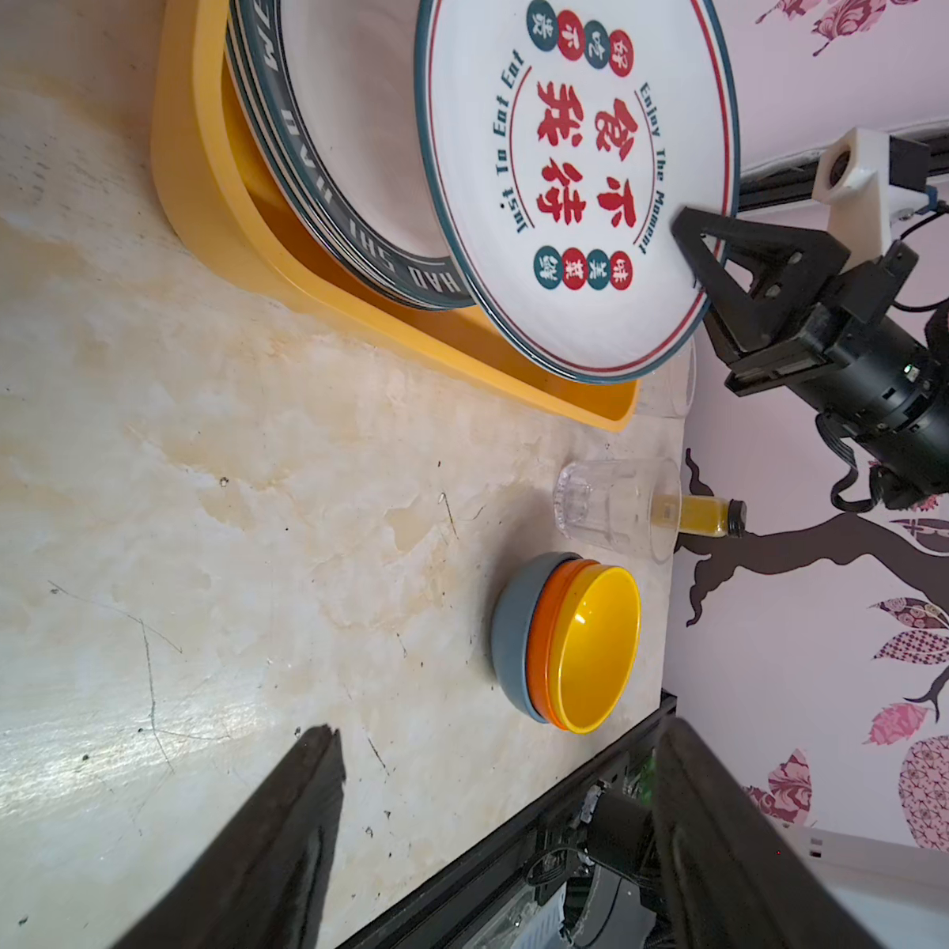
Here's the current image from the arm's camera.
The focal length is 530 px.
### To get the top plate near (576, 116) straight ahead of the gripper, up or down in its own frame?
up

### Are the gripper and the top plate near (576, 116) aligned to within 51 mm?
no

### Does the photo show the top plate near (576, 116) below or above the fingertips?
above

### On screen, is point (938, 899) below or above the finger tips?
below

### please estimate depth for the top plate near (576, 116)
244 mm

